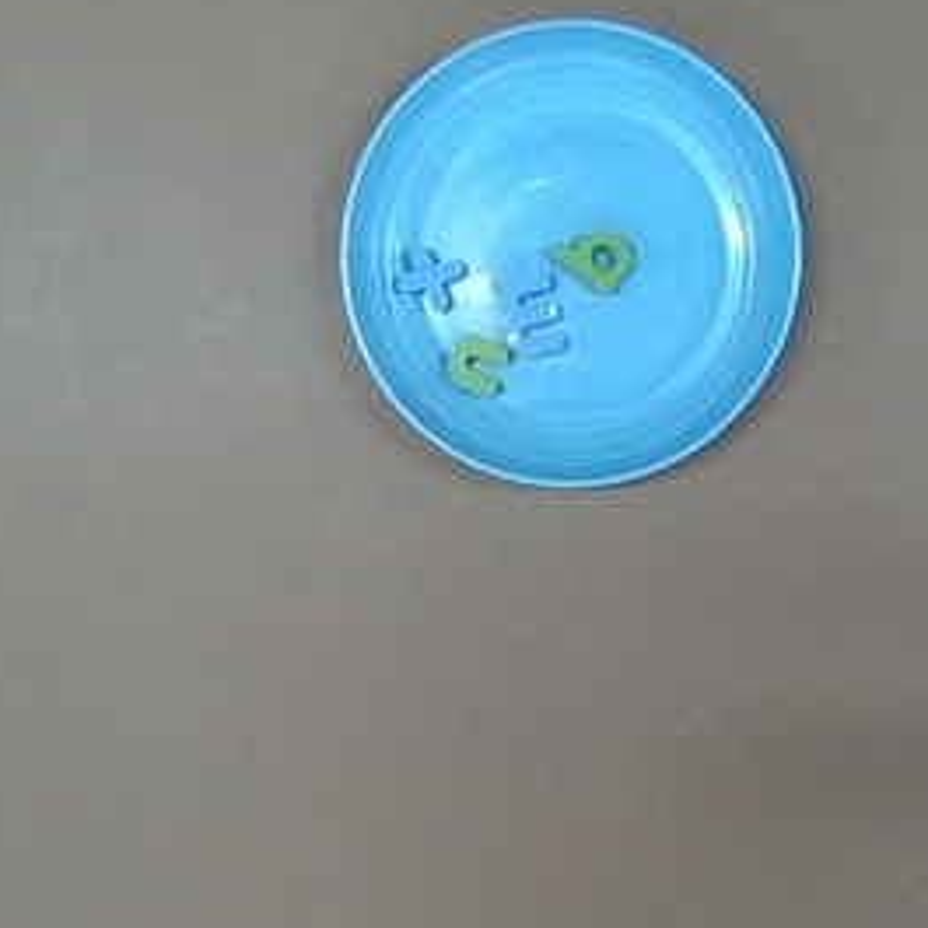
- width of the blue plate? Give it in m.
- about 0.198 m
